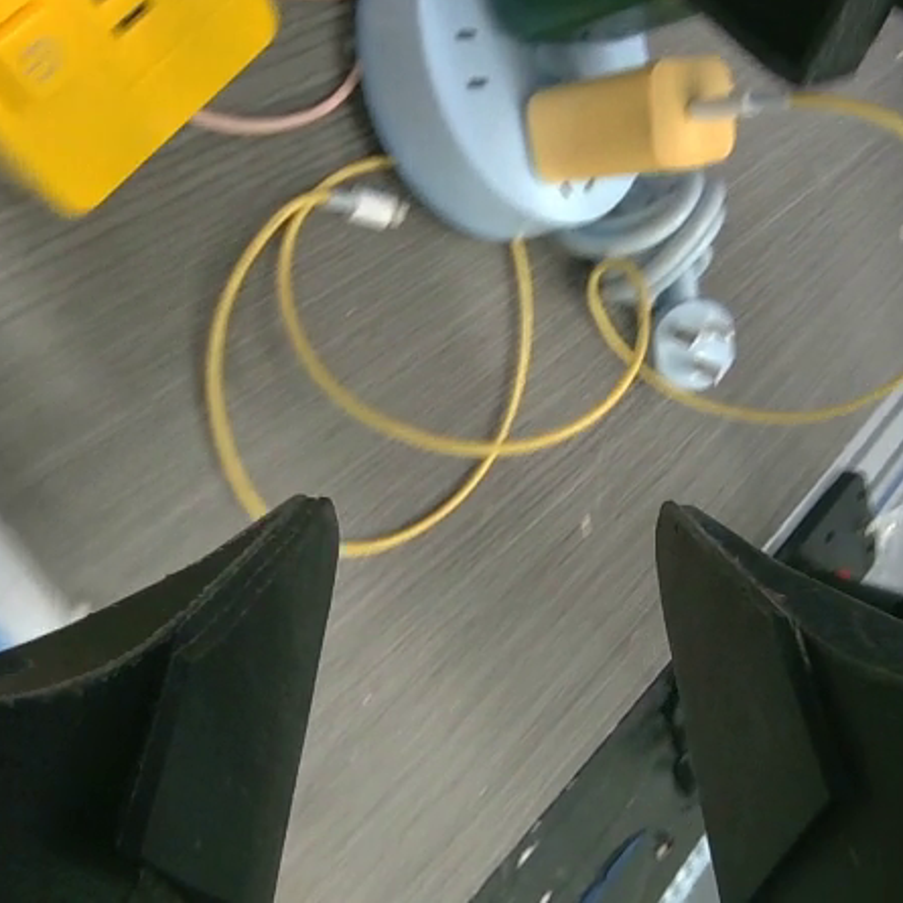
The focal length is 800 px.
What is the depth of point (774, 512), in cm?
42.2
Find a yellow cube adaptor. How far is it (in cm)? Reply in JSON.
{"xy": [59, 49], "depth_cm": 12.8}
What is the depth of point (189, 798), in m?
0.081
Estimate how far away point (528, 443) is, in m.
0.294
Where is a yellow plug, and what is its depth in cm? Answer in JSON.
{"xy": [623, 122], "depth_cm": 20.3}
